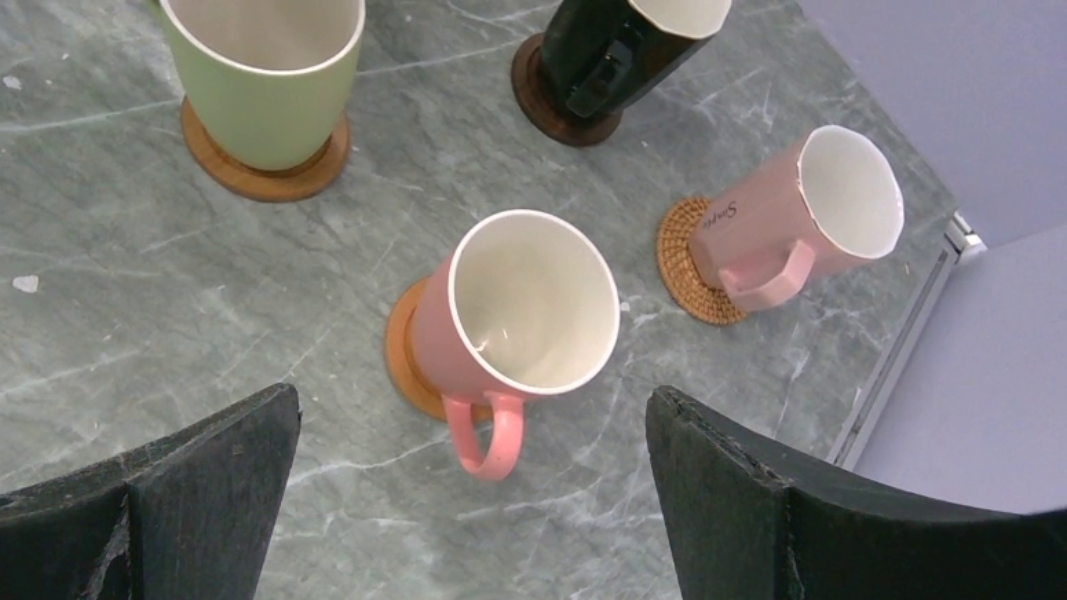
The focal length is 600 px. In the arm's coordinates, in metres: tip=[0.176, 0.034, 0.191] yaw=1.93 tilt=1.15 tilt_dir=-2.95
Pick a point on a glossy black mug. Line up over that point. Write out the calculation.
Glossy black mug: at (618, 41)
Spot straight below the gripper: (359, 444)
Error right in the image ≈ 0.112 m
Error up in the image ≈ 0.214 m
Image right, in the arm's axes = (cos(yaw), sin(yaw)) = (cos(1.93), sin(1.93)) = (-0.352, 0.936)
Image up, in the arm's axes = (-sin(yaw), cos(yaw)) = (-0.936, -0.352)
Move = error right × image right + error up × image up = 0.112 × (-0.352, 0.936) + 0.214 × (-0.936, -0.352) = (-0.240, 0.030) m
Goal = tip + move = (0.176, 0.034) + (-0.240, 0.030) = (-0.064, 0.064) m
Length of the move = √((-0.240)² + 0.030²) = 0.242 m
Lined up before the move (within 0.02 m)? 0.242 ≥ 0.02, so no
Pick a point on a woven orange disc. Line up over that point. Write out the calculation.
Woven orange disc: at (704, 302)
Spot straight below the gripper: (359, 444)
Error right in the image ≈ 0.237 m
Error up in the image ≈ 0.107 m
Image right, in the arm's axes = (cos(yaw), sin(yaw)) = (cos(1.93), sin(1.93)) = (-0.352, 0.936)
Image up, in the arm's axes = (-sin(yaw), cos(yaw)) = (-0.936, -0.352)
Move = error right × image right + error up × image up = 0.237 × (-0.352, 0.936) + 0.107 × (-0.936, -0.352) = (-0.184, 0.184) m
Goal = tip + move = (0.176, 0.034) + (-0.184, 0.184) = (-0.008, 0.218) m
Length of the move = √((-0.184)² + 0.184²) = 0.260 m
Lined up before the move (within 0.02 m)? 0.260 ≥ 0.02, so no
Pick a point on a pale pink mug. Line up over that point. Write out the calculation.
Pale pink mug: at (806, 220)
Spot straight below the gripper: (359, 444)
Error right in the image ≈ 0.217 m
Error up in the image ≈ 0.119 m
Image right, in the arm's axes = (cos(yaw), sin(yaw)) = (cos(1.93), sin(1.93)) = (-0.352, 0.936)
Image up, in the arm's axes = (-sin(yaw), cos(yaw)) = (-0.936, -0.352)
Move = error right × image right + error up × image up = 0.217 × (-0.352, 0.936) + 0.119 × (-0.936, -0.352) = (-0.188, 0.161) m
Goal = tip + move = (0.176, 0.034) + (-0.188, 0.161) = (-0.012, 0.195) m
Length of the move = √((-0.188)² + 0.161²) = 0.248 m
Lined up before the move (within 0.02 m)? 0.248 ≥ 0.02, so no
